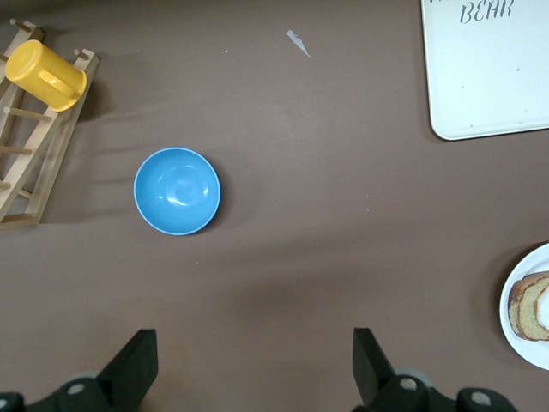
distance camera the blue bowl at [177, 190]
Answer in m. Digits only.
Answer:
0.551
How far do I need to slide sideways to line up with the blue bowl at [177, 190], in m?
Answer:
left by 0.155
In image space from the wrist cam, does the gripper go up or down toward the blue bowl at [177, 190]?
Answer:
up
